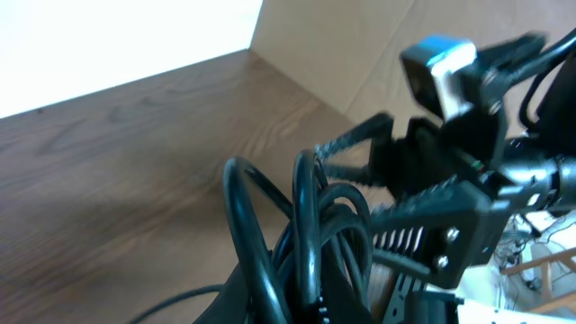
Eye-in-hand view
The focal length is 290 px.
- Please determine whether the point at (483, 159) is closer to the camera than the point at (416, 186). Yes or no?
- Yes.
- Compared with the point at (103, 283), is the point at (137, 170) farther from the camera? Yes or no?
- Yes.
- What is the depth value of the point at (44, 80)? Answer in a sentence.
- From the lens, the point at (44, 80) is about 54.5cm away.
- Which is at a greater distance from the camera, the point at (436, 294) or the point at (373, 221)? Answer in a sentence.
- Of the point at (436, 294) and the point at (373, 221), the one with the larger depth is the point at (436, 294).
